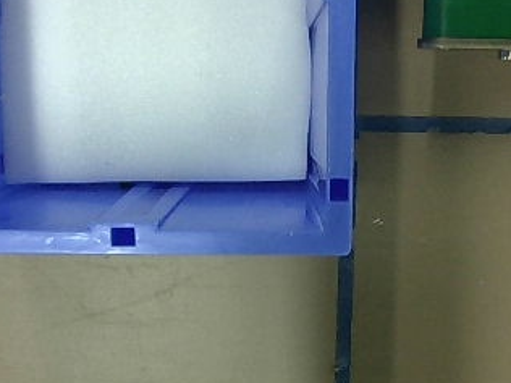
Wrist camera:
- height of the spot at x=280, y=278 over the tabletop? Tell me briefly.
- Its height is 0.0 cm.
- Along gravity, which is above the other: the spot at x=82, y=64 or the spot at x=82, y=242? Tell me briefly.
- The spot at x=82, y=242 is higher.
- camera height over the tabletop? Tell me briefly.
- It's 45.9 cm up.
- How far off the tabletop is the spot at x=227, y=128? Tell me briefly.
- Its height is 3.4 cm.
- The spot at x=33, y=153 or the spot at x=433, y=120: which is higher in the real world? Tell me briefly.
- It's the spot at x=33, y=153.
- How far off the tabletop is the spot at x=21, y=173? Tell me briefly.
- It's 3.9 cm up.
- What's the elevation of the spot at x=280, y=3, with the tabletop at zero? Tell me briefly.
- Its height is 3.3 cm.
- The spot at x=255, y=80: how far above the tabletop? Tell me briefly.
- It's 3.3 cm up.
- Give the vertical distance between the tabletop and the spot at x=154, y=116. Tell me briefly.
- Its height is 3.5 cm.
